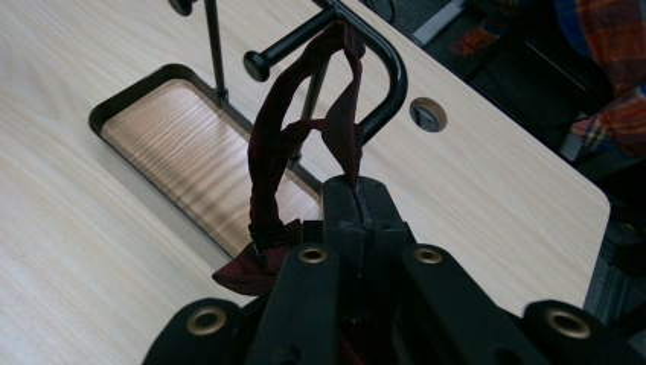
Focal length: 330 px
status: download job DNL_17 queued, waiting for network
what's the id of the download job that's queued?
DNL_17
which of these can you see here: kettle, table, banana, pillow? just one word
table
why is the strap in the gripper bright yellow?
it isn't yellow, the strap is a dark red or maroon.
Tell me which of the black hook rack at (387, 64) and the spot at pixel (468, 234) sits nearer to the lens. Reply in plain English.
the black hook rack at (387, 64)
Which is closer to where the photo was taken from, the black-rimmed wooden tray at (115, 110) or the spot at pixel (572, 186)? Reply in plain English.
Going with the black-rimmed wooden tray at (115, 110).
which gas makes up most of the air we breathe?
nitrogen
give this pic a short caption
gripper with a dark red strap by a black rack
